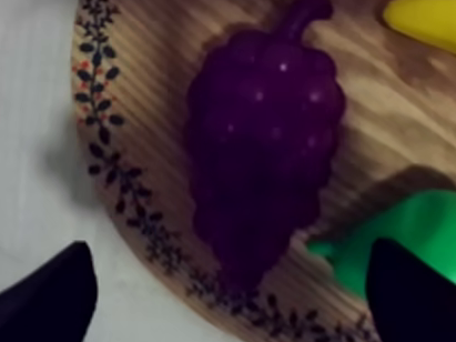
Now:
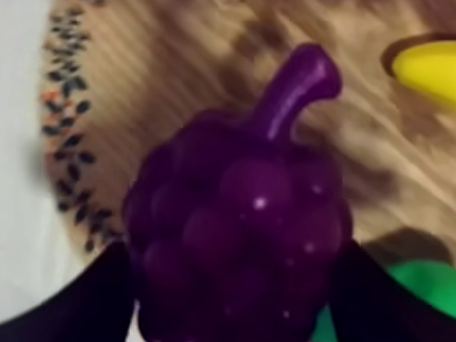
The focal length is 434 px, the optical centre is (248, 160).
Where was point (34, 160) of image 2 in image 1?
[68, 127]
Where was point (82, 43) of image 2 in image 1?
[110, 17]
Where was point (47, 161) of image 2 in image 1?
[79, 126]
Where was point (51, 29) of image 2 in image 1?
[82, 6]
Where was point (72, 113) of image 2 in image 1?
[102, 80]
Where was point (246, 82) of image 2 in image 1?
hidden
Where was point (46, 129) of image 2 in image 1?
[78, 96]
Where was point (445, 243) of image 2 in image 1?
[453, 180]
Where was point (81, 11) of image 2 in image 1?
out of view
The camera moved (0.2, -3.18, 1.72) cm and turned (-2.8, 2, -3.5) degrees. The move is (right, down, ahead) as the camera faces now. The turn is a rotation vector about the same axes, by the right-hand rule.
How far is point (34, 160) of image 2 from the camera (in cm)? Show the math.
In image 1: (68, 127)
Lens distortion: too large to triangulate
Depth by eye ≈ 18.8 cm
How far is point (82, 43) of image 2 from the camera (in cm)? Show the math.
In image 1: (110, 17)
Lens distortion: too large to triangulate
Depth by eye ≈ 16.3 cm
